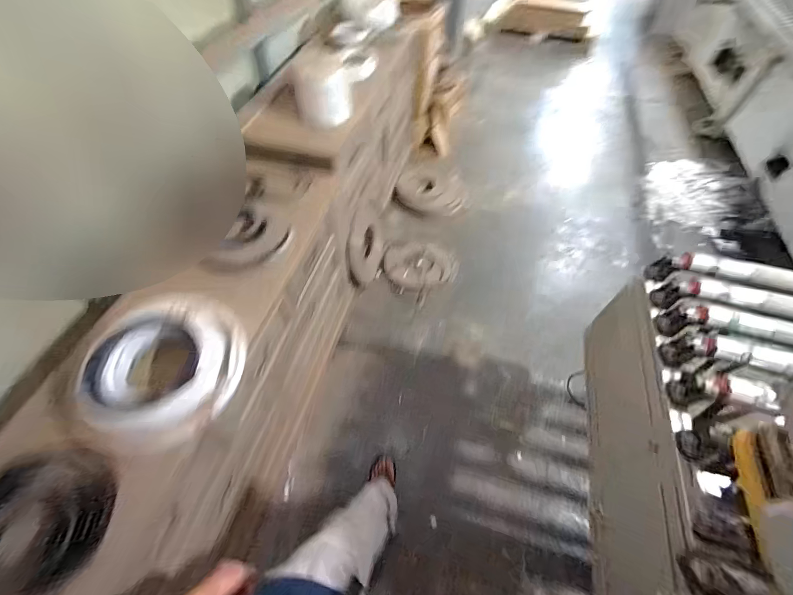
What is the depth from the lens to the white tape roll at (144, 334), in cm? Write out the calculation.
Edges: (80, 367), (244, 367)
Physical span across the line of sight ~ 36.6 cm
Apparent span = 244 - 80 = 164 px
Focal length ~ 350 px
Distance from the camera = focal length * physical span / apparent span = 350 * 36.6 / 164 = 78.1 cm
